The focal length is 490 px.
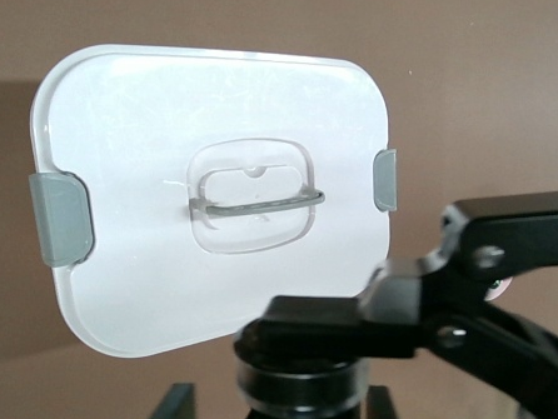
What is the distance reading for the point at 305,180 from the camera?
1.495ft

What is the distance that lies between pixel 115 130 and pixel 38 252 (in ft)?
0.63

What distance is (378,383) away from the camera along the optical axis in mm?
745

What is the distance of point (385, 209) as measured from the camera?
0.51m

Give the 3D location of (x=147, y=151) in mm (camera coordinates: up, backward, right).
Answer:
(43, -374, -98)

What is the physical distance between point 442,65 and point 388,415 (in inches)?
28.31

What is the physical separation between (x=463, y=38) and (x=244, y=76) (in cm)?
51.5

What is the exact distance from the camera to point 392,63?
0.70 metres

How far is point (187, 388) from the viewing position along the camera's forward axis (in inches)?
6.30

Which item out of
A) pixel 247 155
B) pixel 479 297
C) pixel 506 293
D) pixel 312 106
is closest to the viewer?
pixel 479 297

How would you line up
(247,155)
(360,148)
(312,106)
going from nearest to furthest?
(247,155) → (312,106) → (360,148)

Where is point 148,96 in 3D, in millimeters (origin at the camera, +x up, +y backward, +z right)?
(83, -370, -96)

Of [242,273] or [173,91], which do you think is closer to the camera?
[173,91]

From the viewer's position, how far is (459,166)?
0.80 meters

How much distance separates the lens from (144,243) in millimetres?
378

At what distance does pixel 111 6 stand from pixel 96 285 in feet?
0.96

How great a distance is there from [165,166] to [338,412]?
0.911 ft

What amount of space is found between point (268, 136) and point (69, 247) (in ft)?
0.60

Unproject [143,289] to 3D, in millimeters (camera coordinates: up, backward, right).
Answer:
(-63, -380, -105)

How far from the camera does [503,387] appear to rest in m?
0.12

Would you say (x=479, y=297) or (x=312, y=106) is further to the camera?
(x=312, y=106)

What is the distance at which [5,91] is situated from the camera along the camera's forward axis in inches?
18.01

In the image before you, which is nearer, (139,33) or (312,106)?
(312,106)
